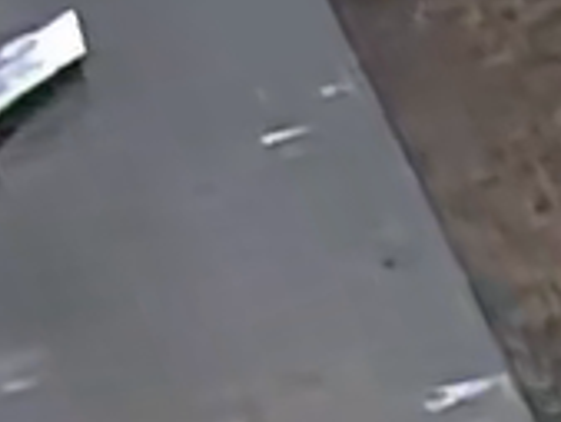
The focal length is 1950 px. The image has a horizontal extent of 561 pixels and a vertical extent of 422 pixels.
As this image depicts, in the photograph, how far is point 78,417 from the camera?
1.722ft

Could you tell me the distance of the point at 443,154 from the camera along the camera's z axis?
1.914 m

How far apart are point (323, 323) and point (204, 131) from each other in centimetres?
9.1

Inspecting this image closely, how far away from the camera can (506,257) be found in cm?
179.5

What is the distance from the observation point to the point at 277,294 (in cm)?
54.6

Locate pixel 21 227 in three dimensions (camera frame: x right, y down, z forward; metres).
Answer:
(-0.076, 0.005, 0.577)

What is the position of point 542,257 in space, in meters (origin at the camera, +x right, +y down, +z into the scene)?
(0.241, 0.043, 1.784)

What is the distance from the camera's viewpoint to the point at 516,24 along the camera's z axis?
2056 millimetres

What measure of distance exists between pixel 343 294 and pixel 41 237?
94 millimetres

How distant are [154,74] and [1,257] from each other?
0.280 feet

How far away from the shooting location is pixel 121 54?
0.631m

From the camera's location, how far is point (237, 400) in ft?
1.706

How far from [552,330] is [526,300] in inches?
1.85

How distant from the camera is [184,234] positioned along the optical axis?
57.6 centimetres

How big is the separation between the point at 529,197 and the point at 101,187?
1291mm

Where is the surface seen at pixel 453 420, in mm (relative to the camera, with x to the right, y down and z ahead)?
(45, 55, 510)

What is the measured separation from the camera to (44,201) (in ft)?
1.923
